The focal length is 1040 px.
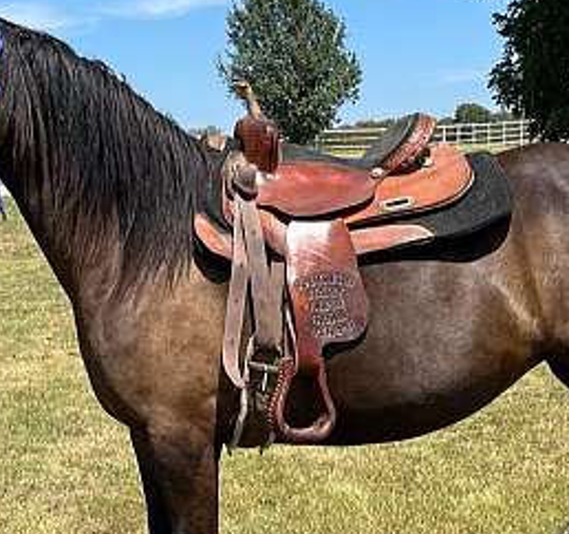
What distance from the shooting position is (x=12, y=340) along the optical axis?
9.82 metres

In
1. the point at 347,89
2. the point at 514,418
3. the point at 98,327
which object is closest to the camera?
the point at 98,327

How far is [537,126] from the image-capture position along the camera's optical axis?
1351 centimetres

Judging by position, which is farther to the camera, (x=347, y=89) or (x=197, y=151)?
(x=347, y=89)

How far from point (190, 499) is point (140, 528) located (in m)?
2.06

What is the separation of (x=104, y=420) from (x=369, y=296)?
424 cm

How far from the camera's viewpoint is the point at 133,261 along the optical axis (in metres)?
3.18

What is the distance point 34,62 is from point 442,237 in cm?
135

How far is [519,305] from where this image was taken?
10.8 ft

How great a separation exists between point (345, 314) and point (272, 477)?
291cm

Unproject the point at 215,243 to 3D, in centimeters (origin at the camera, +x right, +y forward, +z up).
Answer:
(-21, 313, 7)

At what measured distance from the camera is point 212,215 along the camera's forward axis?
320 centimetres

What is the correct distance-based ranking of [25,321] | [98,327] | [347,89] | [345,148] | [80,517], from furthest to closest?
[347,89] → [345,148] → [25,321] → [80,517] → [98,327]

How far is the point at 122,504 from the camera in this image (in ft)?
17.9

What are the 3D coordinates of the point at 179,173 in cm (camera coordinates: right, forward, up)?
(-33, 326, 29)

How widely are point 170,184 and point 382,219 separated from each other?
67 centimetres

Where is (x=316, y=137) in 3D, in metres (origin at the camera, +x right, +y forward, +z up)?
(1.34, 43.30, 5.38)

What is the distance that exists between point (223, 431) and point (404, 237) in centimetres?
82

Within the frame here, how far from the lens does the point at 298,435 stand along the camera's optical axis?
3191mm

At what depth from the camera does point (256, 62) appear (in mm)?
49827

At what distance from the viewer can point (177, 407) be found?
3.13m

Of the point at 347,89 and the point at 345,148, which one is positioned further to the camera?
the point at 347,89
